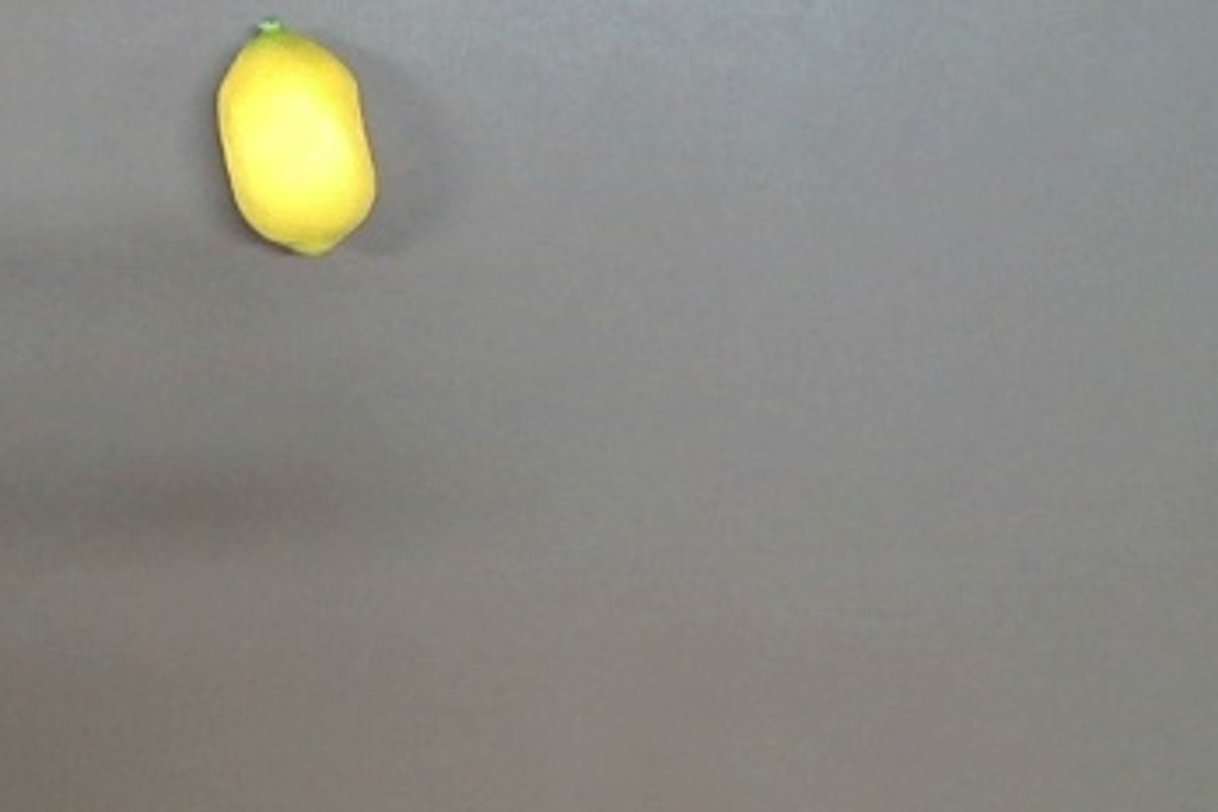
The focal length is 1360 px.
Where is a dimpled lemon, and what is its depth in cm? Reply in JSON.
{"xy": [292, 127], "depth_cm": 52.6}
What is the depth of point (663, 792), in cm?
67.1
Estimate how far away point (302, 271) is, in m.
0.594
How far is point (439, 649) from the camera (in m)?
0.647
